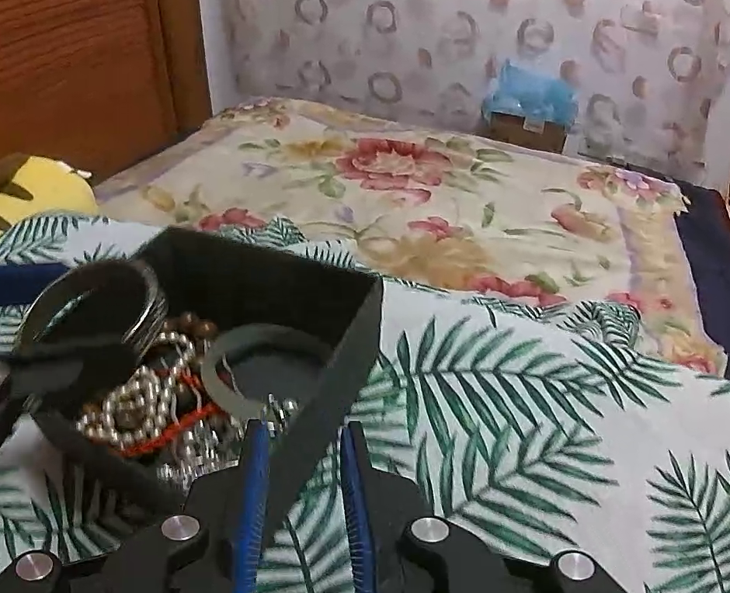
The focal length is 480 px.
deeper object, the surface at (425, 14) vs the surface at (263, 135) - The surface at (425, 14)
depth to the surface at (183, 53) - 135.8 cm
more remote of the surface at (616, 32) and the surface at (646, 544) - The surface at (616, 32)
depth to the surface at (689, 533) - 16.6 cm
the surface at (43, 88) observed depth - 79.2 cm
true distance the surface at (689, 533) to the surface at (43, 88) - 119.2 cm
